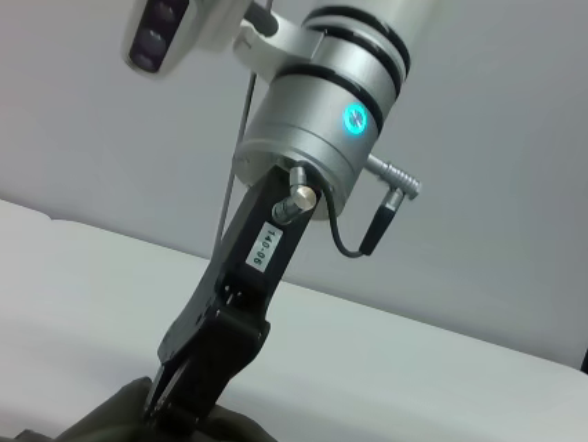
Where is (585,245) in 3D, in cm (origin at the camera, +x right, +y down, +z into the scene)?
(26.7, 2.3, 78.9)

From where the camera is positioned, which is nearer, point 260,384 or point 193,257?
point 260,384

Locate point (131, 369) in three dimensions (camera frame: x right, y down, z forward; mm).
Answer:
(-109, 100, 560)

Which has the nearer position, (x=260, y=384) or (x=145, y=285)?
(x=260, y=384)

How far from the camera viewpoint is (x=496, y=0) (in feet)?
2.478

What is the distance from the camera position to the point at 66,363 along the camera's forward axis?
1.789 ft

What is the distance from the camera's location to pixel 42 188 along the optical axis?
88.0 cm

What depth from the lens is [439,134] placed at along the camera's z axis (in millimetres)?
787

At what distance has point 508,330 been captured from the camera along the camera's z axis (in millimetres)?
814

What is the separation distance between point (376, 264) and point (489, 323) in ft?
0.398

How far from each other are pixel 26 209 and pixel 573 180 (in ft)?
1.781

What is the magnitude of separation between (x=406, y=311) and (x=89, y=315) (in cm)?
33.0

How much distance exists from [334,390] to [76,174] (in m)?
0.402

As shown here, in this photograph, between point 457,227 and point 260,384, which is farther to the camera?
point 457,227

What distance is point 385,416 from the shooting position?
0.586 meters

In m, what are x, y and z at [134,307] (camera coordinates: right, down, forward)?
(-0.129, 0.070, 0.672)

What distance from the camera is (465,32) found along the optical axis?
2.504 feet

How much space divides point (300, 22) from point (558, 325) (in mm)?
371

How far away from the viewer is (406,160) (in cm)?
79.6

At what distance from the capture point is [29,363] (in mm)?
532

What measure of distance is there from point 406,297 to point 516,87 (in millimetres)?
219
